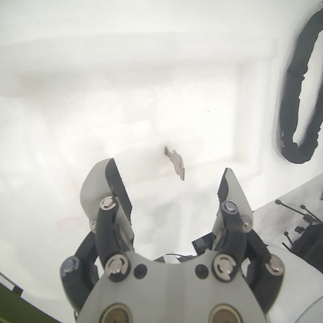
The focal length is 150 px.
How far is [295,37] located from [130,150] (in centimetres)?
28.8

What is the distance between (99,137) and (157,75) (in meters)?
0.092

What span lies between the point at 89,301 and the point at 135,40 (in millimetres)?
203

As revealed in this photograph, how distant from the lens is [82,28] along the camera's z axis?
13.9cm

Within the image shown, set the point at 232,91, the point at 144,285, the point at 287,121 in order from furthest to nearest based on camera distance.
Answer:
the point at 287,121 > the point at 232,91 > the point at 144,285

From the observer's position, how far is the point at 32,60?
0.436 feet

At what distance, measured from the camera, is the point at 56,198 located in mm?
169

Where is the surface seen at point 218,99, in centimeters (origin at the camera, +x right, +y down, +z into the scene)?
(7.1, -7.8, 18.0)

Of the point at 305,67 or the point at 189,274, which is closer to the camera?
the point at 189,274

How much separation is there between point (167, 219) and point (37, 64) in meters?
0.251

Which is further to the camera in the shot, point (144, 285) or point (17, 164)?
point (17, 164)

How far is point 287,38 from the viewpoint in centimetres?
18.6

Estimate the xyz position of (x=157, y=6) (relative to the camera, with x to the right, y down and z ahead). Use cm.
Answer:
(-0.5, -16.2, 14.7)

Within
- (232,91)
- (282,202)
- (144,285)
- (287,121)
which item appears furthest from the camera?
(282,202)

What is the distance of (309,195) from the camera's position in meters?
1.880

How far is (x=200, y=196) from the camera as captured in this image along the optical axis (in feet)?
0.795

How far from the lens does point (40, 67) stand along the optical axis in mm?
136

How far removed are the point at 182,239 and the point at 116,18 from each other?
1.067 feet

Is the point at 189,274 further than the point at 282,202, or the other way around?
the point at 282,202

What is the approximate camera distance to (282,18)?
6.98 inches

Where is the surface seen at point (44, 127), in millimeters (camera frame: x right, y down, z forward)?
(-119, -35, 150)

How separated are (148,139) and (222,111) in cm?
10.1

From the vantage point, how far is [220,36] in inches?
6.60
